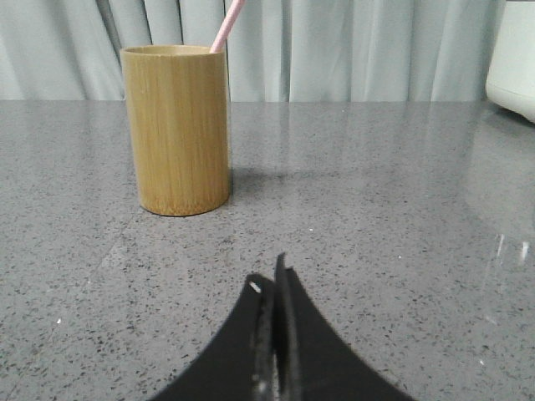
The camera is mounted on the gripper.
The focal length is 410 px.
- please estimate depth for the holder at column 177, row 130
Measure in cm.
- Roughly 31.6 centimetres from the viewpoint.
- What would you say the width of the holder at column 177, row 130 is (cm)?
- The holder at column 177, row 130: about 7.6 centimetres.
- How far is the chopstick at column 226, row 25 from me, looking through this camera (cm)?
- It's about 32.4 centimetres away.
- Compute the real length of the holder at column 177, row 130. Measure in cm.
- I'd put the holder at column 177, row 130 at 14.9 centimetres.
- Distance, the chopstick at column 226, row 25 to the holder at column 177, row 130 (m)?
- Roughly 0.092 metres in a straight line.
